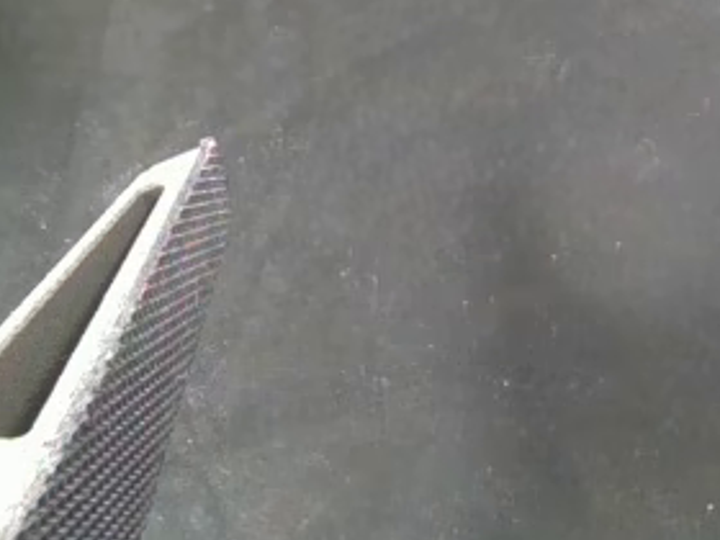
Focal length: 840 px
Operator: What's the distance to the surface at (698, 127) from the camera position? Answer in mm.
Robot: Around 359 millimetres.
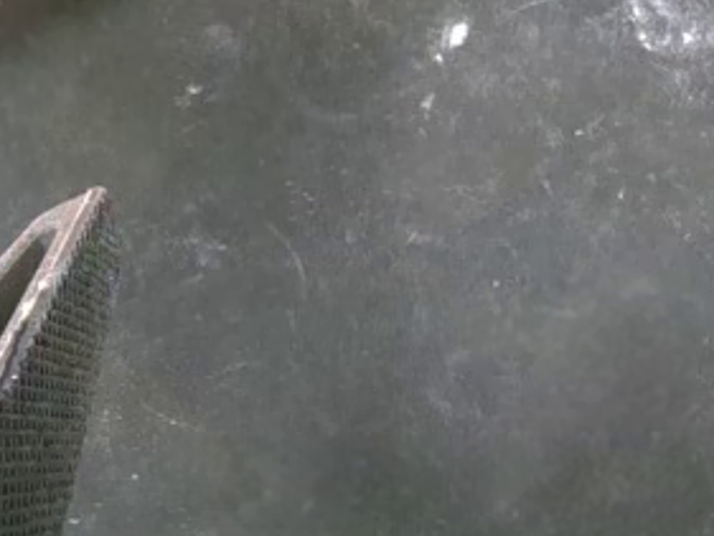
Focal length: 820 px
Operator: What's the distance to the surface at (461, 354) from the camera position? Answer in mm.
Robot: Around 287 millimetres.
